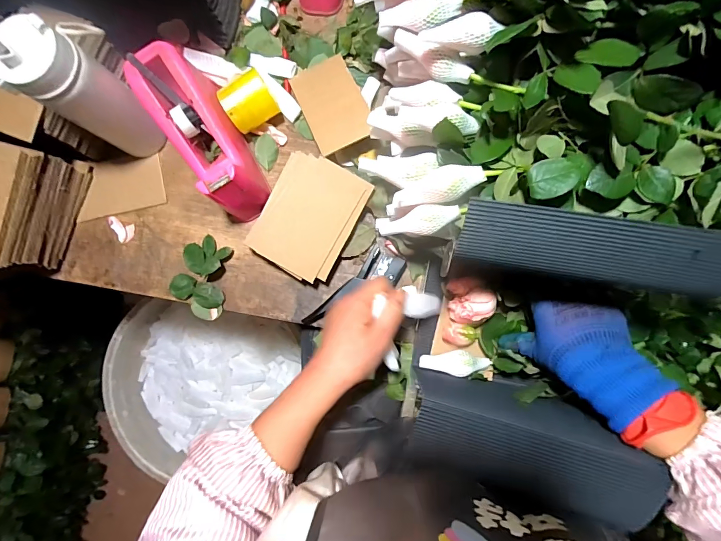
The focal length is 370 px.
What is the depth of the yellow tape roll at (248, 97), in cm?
47.8
